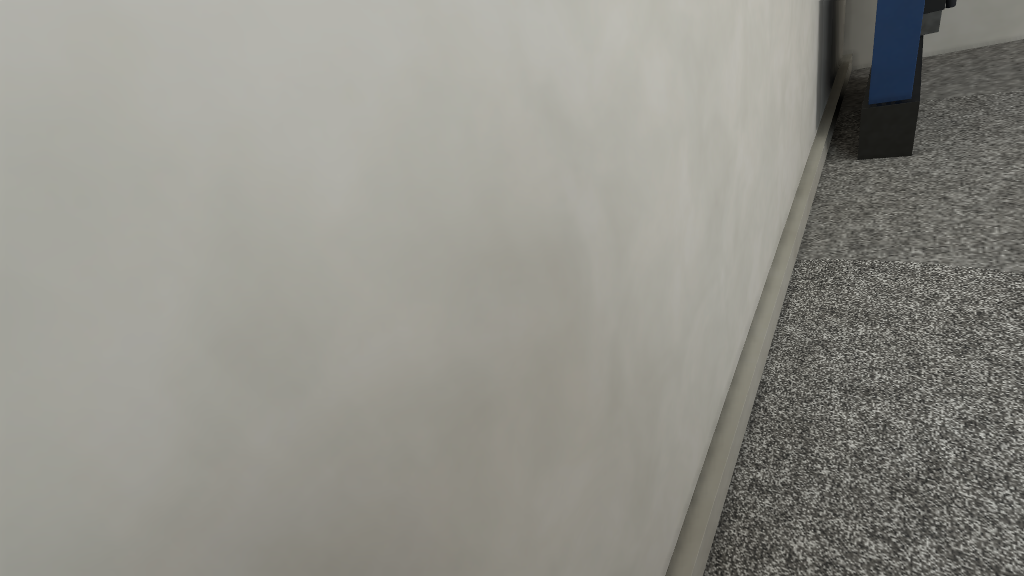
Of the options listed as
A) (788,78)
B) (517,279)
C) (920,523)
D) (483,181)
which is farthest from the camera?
(788,78)

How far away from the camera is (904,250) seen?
2178 millimetres

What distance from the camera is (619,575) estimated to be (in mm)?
1076

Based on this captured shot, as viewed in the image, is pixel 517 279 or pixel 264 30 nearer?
pixel 264 30

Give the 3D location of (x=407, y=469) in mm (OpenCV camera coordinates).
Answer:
(-129, 224, 531)

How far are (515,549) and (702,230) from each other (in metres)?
1.034

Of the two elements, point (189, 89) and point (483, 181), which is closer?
point (189, 89)

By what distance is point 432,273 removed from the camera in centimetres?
53.1

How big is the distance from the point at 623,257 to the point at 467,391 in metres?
0.493

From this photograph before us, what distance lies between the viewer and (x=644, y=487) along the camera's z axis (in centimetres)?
115.0

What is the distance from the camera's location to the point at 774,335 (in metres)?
2.072

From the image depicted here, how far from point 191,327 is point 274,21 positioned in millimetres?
269

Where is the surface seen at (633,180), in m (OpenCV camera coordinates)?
(0.262, -0.232, 0.928)

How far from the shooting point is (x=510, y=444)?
68.5 centimetres

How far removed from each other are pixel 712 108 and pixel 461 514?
4.190 feet

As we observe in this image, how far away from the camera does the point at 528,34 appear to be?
2.050 feet

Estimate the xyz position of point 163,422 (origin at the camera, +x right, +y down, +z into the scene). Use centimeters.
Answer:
(-27.5, 10.6, 34.0)

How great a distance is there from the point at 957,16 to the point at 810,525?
4.343 metres

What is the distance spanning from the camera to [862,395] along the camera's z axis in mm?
1708

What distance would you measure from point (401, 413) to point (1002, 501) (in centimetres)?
188.8

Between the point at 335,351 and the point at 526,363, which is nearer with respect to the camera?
the point at 335,351

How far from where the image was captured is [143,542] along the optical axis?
0.337 m

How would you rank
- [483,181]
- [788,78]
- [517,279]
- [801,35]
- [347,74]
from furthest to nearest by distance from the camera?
[801,35] > [788,78] > [517,279] > [483,181] > [347,74]
